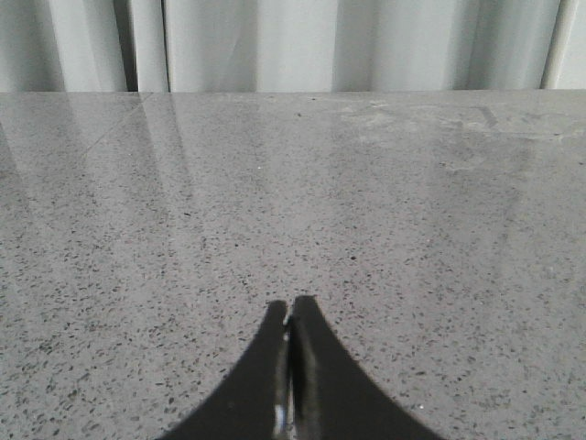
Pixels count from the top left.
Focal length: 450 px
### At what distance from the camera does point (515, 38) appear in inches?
around 24.6 inches

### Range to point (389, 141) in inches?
around 18.4 inches

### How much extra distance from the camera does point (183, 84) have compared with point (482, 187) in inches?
around 10.7 inches

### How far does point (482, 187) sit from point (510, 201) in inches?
around 1.1 inches

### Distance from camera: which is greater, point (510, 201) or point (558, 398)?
point (510, 201)

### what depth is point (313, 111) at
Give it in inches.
around 22.3 inches

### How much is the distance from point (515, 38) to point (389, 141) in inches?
around 12.1 inches

